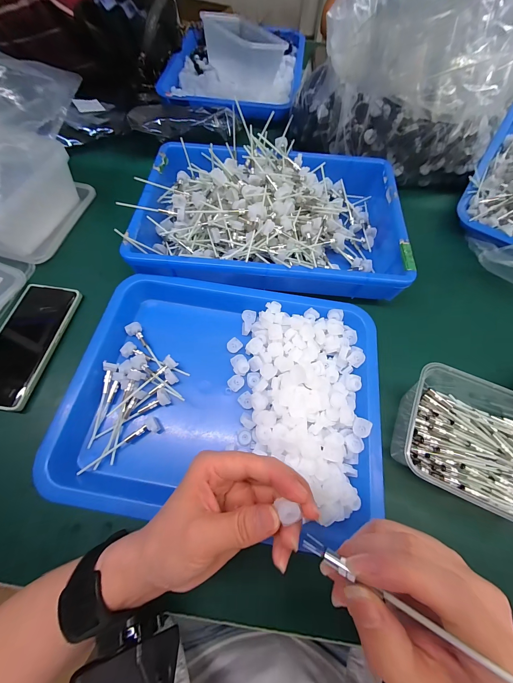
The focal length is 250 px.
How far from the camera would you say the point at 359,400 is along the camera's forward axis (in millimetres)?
284

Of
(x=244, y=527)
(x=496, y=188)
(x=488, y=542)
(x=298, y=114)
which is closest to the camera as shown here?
(x=244, y=527)

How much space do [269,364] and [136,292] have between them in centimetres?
20.0

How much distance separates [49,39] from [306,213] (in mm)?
671

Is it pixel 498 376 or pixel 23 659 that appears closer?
pixel 23 659

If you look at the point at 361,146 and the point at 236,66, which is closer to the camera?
the point at 361,146

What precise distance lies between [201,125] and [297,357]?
1.556 ft

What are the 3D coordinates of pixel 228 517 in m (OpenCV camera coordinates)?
(-0.018, 0.112, 0.160)

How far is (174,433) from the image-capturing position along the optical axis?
0.281 metres

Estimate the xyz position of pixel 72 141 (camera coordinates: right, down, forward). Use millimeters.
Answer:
(-340, -366, 462)

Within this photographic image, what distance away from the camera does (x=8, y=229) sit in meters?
0.318

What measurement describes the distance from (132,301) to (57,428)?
0.164 meters

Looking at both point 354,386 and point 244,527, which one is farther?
point 354,386

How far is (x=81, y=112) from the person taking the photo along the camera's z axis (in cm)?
48.7

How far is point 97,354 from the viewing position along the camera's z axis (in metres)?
0.285

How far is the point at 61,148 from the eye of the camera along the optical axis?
0.350 m

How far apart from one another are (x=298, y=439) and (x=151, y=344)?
0.208 meters

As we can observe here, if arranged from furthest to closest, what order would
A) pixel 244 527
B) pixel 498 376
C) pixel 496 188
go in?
pixel 496 188, pixel 498 376, pixel 244 527

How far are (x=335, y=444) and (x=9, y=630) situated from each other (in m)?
0.284

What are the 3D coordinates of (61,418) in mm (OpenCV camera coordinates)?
(-197, 78, 252)

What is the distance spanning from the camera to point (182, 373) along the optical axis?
0.999 feet

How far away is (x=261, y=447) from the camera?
0.260 m

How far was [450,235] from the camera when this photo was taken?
0.422 meters
